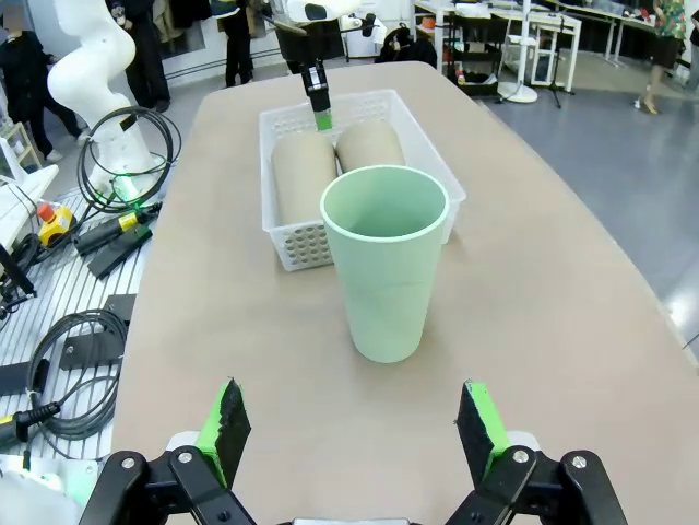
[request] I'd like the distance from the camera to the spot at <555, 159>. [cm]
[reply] Roughly 221.0 centimetres from the viewpoint.
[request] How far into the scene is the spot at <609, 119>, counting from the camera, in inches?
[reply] Looks like 103.2 inches.
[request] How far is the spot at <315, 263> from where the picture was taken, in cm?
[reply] I'd say 43.9 centimetres.
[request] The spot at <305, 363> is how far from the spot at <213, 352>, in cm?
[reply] Estimated: 9.7 centimetres.
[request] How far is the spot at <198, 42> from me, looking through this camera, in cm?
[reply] About 336.0 centimetres.
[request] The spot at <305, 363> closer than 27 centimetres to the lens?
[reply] no
